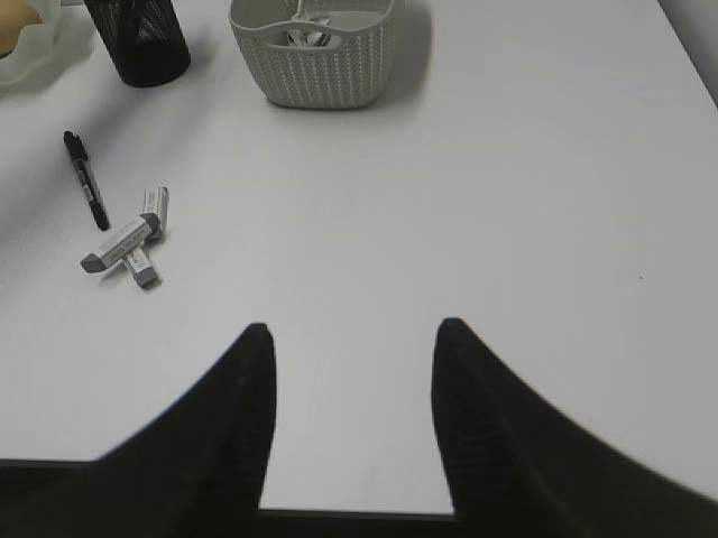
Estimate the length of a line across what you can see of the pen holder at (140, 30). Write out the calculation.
Actual size ≈ 7.4 cm
Edge pixels: (108, 48), (177, 22)
Size in pixels = √((177 - 108)² + (48 - 22)²) = 74 px
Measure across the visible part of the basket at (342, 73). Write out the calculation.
Actual size ≈ 13.8 cm
Edge pixels: (242, 54), (395, 54)
Size in pixels = 395 - 242 = 153 px
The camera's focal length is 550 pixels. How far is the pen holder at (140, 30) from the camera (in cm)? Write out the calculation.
Depth = focal length × actual size / size in pixels = 550 × 7.4 / 74 = 55.0 cm
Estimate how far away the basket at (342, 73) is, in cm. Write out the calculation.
Depth = focal length × actual size / size in pixels = 550 × 13.8 / 153 = 49.6 cm
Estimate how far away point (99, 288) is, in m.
0.419
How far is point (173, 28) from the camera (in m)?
0.570
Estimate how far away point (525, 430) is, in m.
0.077
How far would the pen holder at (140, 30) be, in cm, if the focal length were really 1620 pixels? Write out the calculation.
Depth = focal length × actual size / size in pixels = 1620 × 7.4 / 74 = 162.0 cm
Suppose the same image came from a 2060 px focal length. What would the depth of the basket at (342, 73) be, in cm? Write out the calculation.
Depth = focal length × actual size / size in pixels = 2060 × 13.8 / 153 = 185.8 cm
